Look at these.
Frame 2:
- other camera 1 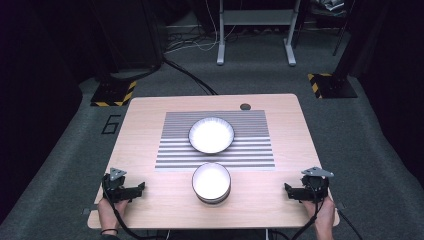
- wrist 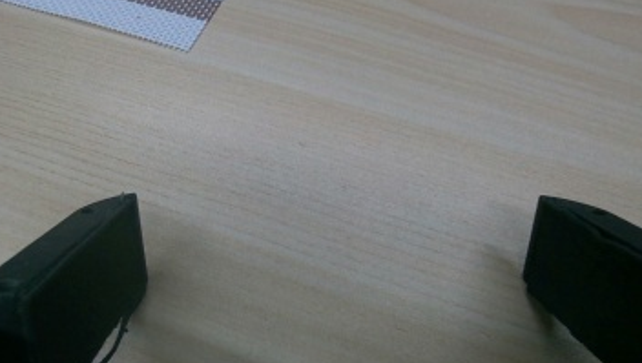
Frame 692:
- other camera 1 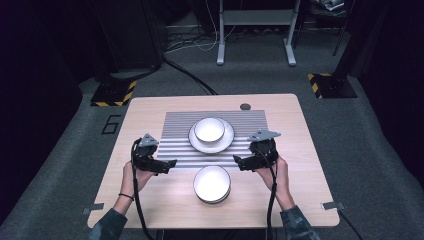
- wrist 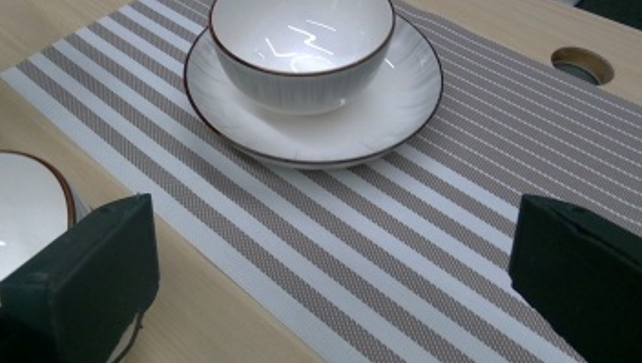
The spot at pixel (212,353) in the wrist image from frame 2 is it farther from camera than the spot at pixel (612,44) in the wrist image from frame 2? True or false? false
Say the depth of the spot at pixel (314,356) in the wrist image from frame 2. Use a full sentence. The camera is 88 millimeters from the spot at pixel (314,356) in the wrist image from frame 2.
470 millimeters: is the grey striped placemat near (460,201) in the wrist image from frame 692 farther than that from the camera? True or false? false
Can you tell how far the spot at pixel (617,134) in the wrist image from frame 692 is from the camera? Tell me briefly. I'd say 305 millimeters.
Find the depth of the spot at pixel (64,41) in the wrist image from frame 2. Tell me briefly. I'd say 127 millimeters.
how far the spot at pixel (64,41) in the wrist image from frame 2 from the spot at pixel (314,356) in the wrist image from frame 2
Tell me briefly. I get 127 millimeters.
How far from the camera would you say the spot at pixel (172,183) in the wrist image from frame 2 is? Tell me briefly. 105 millimeters, roughly.
